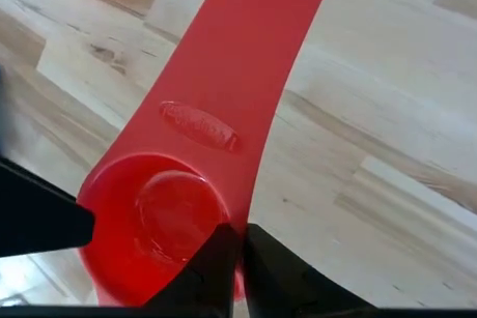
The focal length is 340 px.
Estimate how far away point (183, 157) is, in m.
0.10
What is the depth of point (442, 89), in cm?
20.2
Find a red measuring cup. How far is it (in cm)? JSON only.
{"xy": [168, 185], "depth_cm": 12.5}
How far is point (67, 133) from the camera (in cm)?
33.0
